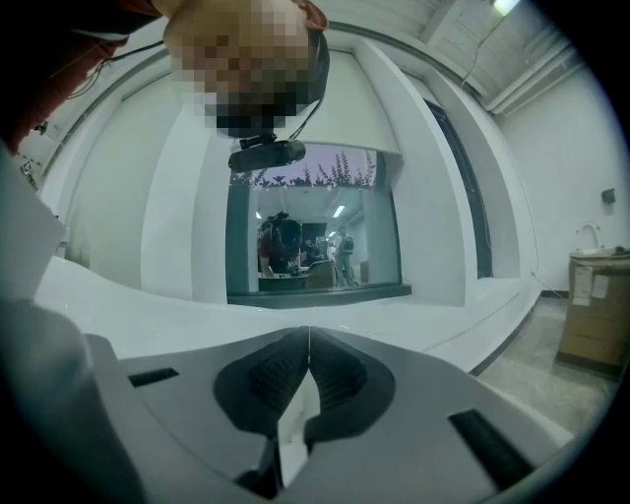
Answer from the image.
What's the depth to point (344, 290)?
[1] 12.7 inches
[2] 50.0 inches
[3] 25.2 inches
3
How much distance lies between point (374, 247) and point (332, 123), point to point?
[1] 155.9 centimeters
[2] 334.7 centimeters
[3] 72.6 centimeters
3
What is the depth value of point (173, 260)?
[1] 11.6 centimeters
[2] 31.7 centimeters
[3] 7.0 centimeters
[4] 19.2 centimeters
2
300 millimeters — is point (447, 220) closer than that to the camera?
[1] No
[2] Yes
1
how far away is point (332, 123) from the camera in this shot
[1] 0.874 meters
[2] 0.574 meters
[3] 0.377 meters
2
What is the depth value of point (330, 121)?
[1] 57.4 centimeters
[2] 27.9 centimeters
1
